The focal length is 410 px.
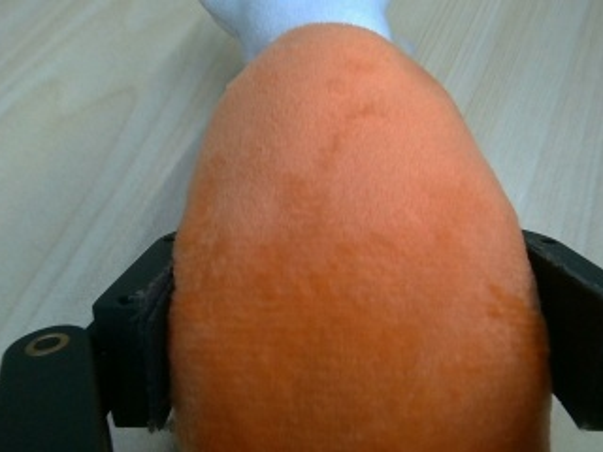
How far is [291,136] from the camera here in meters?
0.069

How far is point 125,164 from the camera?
0.409ft

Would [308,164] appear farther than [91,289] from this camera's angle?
No

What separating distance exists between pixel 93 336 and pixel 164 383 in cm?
1.4

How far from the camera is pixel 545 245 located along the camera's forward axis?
0.269ft

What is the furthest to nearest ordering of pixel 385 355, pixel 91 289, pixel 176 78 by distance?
pixel 176 78 → pixel 91 289 → pixel 385 355

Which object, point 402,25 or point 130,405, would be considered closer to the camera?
point 130,405

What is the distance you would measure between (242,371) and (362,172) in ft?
0.119

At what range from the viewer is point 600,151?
144 millimetres

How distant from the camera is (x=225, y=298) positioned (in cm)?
6.5

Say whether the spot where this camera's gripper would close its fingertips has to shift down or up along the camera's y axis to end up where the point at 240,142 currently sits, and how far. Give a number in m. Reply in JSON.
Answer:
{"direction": "up", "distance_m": 0.022}

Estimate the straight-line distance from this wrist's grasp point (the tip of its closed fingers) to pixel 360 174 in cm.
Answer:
5.0

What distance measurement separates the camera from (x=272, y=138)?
0.231ft

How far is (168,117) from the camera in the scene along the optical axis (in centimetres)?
13.1

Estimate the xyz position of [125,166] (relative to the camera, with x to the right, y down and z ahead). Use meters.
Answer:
(-0.053, -0.018, 0.124)

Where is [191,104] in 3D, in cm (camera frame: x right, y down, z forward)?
(-3.5, -3.9, 13.3)

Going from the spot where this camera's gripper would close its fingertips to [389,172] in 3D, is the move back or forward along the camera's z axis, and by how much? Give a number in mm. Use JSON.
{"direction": "back", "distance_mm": 47}

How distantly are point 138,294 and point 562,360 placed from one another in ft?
0.245

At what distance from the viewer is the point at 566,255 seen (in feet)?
0.255

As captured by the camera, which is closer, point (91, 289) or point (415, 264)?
point (415, 264)

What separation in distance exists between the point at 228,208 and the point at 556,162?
0.126 metres

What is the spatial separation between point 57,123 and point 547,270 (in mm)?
137

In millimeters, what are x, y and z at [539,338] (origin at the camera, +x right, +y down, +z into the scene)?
(41, 19, 68)

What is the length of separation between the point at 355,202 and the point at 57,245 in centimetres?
9.3

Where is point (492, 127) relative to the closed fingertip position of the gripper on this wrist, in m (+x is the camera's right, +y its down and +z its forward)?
(0.054, -0.043, 0.029)

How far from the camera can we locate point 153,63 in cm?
13.6

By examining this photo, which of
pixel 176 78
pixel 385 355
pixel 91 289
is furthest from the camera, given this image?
pixel 176 78
